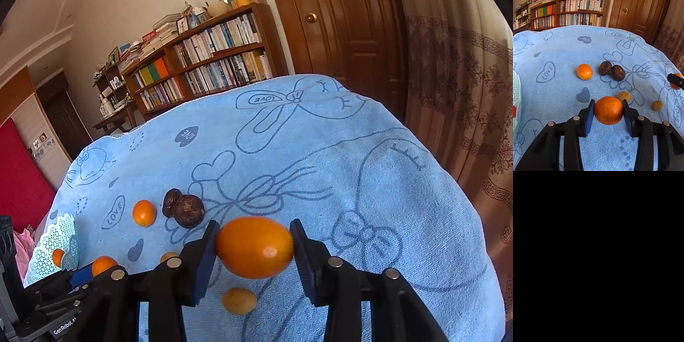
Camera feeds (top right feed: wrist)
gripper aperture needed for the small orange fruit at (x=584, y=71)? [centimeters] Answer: That'd be about 3.8 centimeters.
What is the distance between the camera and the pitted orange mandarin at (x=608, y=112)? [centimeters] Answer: 9.7 centimeters from the camera.
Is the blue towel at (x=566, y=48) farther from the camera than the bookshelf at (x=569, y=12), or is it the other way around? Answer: Farther: the bookshelf
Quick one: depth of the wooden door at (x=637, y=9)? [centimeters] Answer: The depth is 94.0 centimeters.
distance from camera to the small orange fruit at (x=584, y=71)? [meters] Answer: That's 0.190 meters.
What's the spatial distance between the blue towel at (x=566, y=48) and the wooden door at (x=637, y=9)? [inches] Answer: My estimate is 52.0 inches.
